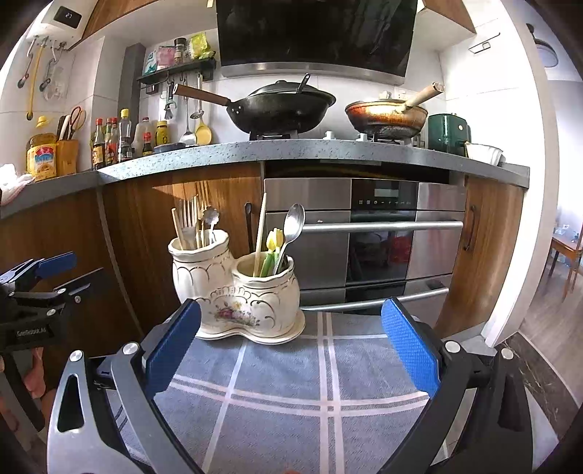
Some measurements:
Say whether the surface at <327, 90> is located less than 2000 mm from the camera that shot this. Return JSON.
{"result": true}

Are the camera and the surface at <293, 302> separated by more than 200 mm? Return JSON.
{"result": true}

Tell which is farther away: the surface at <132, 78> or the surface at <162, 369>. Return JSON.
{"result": "surface at <132, 78>"}

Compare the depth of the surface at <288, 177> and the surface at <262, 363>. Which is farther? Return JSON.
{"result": "surface at <288, 177>"}

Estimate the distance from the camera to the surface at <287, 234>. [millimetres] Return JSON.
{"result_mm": 306}

